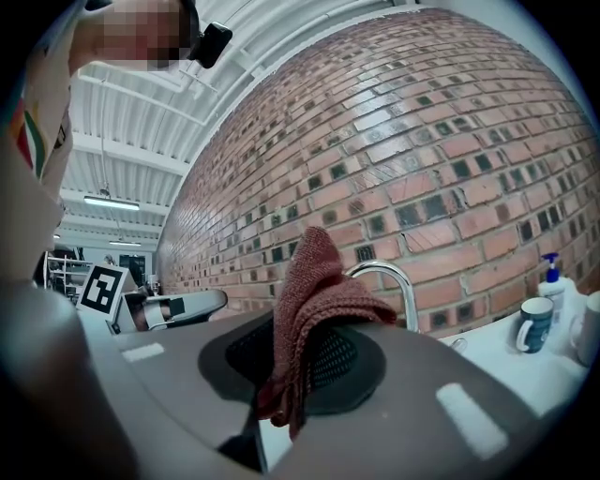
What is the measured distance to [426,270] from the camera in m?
0.244

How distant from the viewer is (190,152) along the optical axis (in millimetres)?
1508

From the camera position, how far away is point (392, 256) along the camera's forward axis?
291 mm

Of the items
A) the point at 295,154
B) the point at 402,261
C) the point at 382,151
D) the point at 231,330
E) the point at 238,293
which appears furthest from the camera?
the point at 238,293

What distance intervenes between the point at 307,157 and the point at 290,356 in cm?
51.0

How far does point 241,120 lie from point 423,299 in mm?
1301

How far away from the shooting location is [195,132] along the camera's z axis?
1280 millimetres

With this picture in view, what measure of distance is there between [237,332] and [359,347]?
0.062 metres

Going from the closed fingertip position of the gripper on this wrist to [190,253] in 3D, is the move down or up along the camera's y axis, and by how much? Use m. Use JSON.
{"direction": "down", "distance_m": 0.091}

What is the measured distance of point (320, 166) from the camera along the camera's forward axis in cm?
41.6

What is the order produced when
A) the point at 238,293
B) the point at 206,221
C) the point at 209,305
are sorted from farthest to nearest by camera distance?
1. the point at 206,221
2. the point at 238,293
3. the point at 209,305

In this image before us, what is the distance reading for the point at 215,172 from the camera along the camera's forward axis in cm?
89.5

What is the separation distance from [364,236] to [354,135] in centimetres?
30.5

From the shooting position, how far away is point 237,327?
66 millimetres

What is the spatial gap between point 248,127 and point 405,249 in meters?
0.976

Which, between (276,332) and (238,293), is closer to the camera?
(276,332)

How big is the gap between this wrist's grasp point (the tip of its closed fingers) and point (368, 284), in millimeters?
277

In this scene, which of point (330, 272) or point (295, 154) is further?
point (295, 154)

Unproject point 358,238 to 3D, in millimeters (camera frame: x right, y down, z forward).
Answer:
(148, 4, 338)

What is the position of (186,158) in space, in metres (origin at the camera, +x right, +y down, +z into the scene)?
(-1.678, -1.161, 1.606)

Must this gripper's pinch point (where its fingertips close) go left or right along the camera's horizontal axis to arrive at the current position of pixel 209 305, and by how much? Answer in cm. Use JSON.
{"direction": "left", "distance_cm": 11.4}

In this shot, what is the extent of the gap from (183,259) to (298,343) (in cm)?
166.7

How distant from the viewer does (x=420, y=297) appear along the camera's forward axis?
0.243 metres

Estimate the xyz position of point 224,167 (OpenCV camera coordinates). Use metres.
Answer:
(-0.490, -0.458, 0.810)

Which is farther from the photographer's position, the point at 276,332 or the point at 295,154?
the point at 295,154

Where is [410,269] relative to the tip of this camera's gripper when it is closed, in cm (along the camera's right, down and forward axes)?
(25.4, 1.9, 15.8)

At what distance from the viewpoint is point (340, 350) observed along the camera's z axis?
6.8cm
